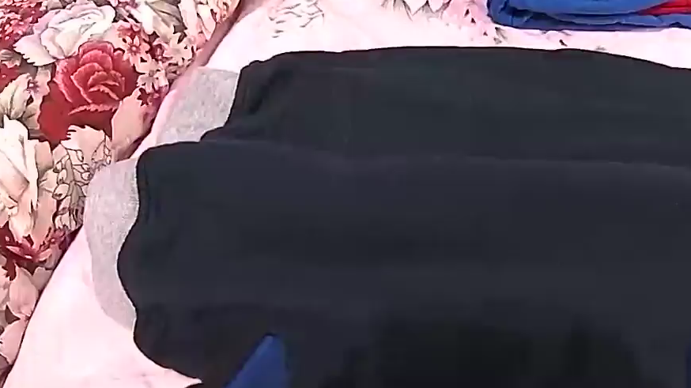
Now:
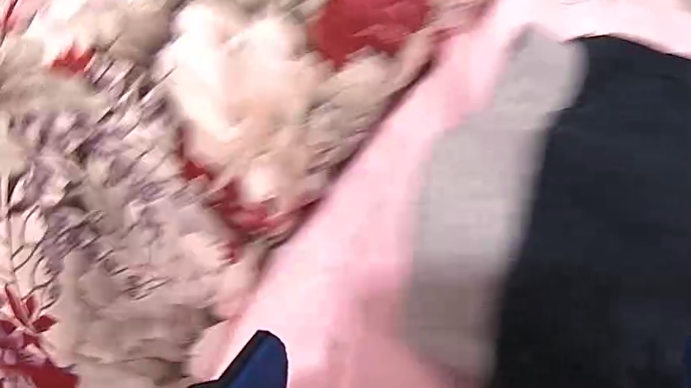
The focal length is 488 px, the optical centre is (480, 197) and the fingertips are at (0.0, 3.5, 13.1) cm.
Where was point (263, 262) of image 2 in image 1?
[39, 280]
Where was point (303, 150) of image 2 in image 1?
[42, 202]
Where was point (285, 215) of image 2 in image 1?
[40, 245]
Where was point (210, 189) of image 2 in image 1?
out of view
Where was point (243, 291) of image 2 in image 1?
[28, 300]
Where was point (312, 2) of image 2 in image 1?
[34, 103]
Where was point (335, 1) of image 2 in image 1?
[47, 100]
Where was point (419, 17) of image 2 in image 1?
[125, 88]
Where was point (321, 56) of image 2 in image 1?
[38, 141]
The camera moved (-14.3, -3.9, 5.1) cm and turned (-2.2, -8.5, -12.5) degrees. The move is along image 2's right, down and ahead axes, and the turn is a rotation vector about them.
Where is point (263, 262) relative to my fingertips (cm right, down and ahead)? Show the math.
Same point in image 1: (39, 280)
Lens distortion: too large to triangulate
Depth ≈ 17.8 cm
Right of the camera ≈ -8.6 cm
Down from the camera ≈ 2.6 cm
From the fingertips = (right, down, depth) - fingertips = (-8.6, 2.6, 17.8) - (0.0, 3.5, 13.1) = (-8.6, -0.9, 4.7) cm
Would the fingertips close on that exact spot? no
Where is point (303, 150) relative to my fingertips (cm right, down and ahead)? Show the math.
Same point in image 1: (42, 202)
Lens distortion: too large to triangulate
Depth ≈ 17.3 cm
Right of the camera ≈ -6.6 cm
Down from the camera ≈ -1.8 cm
From the fingertips = (right, down, depth) - fingertips = (-6.6, -1.8, 17.3) - (0.0, 3.5, 13.1) = (-6.6, -5.3, 4.2) cm
Would the fingertips close on that exact spot? no
